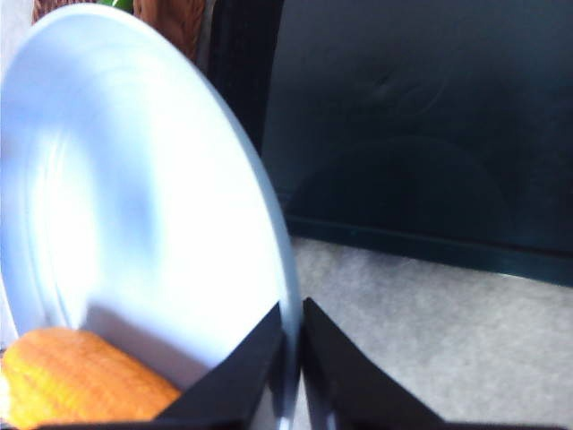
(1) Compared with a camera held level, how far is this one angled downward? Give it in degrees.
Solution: 48 deg
